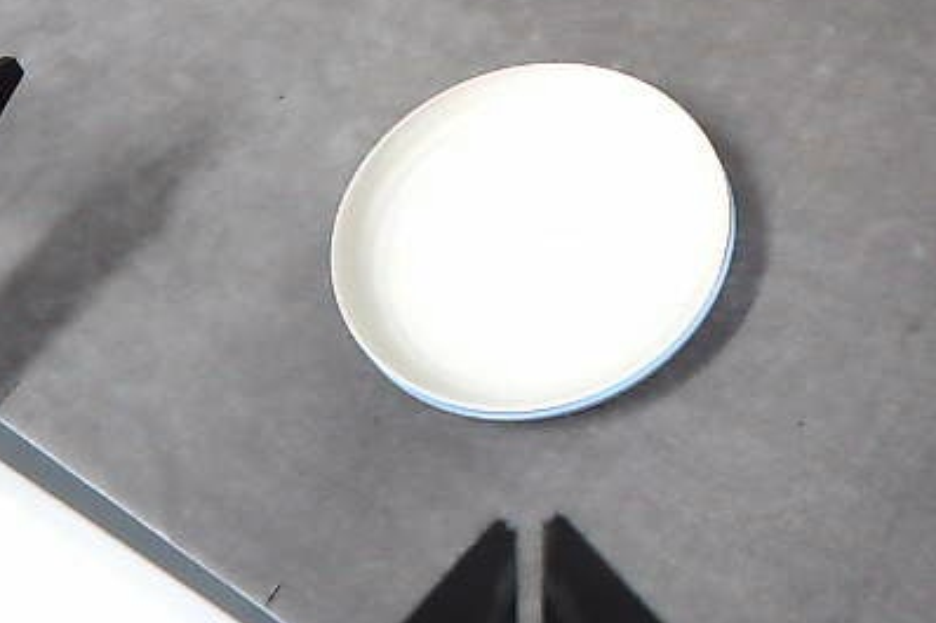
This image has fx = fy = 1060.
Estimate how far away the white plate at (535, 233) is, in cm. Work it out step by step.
Real span ≈ 20.0 cm
Opposite edges: (351, 332), (713, 151)
Span in the image = √((713 − 351)² + (332 − 151)²) = 405 px
Depth = focal length × real span / span in the image = 1060 × 20.0 / 405 = 52.3 cm
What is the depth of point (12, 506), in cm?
54.6
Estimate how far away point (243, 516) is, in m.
0.51
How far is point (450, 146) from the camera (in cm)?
58.9
